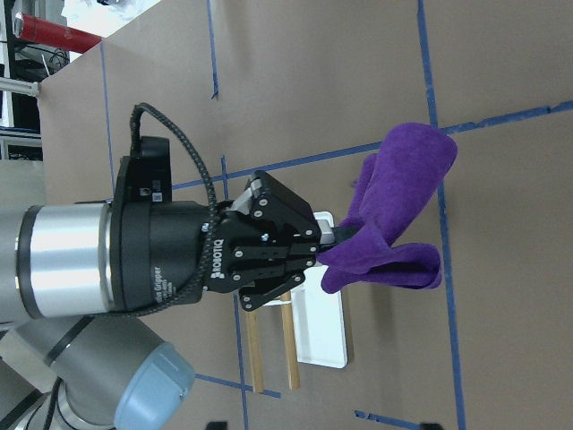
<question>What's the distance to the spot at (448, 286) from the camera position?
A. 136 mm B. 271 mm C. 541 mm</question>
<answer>C</answer>
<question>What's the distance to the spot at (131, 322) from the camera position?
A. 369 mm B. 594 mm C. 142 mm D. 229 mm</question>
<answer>A</answer>
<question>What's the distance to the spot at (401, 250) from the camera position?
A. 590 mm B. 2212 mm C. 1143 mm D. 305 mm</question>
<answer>D</answer>
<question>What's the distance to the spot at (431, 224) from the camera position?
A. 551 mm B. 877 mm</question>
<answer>A</answer>
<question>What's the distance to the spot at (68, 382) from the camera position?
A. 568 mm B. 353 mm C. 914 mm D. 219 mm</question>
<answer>B</answer>
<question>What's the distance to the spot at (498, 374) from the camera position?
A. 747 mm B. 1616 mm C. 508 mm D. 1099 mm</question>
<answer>C</answer>
